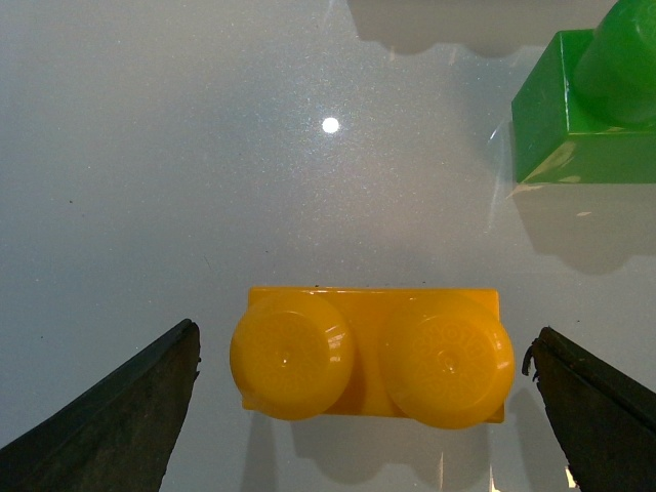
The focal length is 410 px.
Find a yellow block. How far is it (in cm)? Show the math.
Position in the image: (420, 354)
Opposite edges: (230, 355), (512, 359)
Apparent size = sqrt((512 - 230)^2 + (359 - 355)^2) = 282 px
Actual size ≈ 5.4 cm
Depth = focal length * actual size / apparent size = 410 * 5.4 / 282 = 7.9 cm
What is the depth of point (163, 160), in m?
0.160
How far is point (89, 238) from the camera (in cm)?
15.8
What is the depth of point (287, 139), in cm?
15.6
